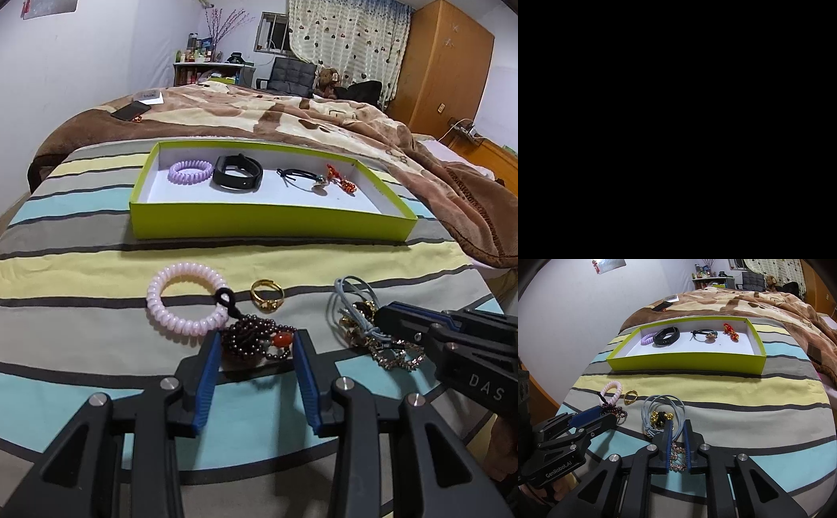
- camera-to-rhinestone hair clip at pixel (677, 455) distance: 0.109 m
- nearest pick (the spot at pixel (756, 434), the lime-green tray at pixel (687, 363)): The spot at pixel (756, 434)
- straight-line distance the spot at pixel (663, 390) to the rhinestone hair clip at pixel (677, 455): 0.087 m
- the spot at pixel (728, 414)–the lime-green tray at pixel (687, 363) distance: 0.087 m
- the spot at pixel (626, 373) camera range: 0.218 m
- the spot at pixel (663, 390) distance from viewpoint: 0.164 m
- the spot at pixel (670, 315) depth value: 0.573 m
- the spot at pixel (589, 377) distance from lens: 0.258 m
